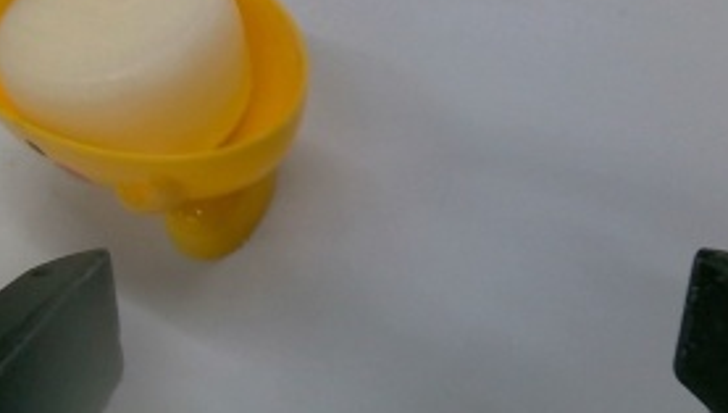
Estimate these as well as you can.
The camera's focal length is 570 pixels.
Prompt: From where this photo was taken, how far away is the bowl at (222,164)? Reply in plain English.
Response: Looking through the camera, the bowl at (222,164) is about 13.4cm away.

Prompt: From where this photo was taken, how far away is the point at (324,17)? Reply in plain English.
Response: Looking through the camera, the point at (324,17) is about 24.1cm away.

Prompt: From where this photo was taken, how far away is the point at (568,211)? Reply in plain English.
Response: Looking through the camera, the point at (568,211) is about 17.9cm away.

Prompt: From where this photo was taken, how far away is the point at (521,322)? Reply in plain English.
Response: Looking through the camera, the point at (521,322) is about 15.9cm away.

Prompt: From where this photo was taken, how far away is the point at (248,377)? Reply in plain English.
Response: Looking through the camera, the point at (248,377) is about 15.4cm away.

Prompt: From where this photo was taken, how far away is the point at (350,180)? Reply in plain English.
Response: Looking through the camera, the point at (350,180) is about 19.2cm away.

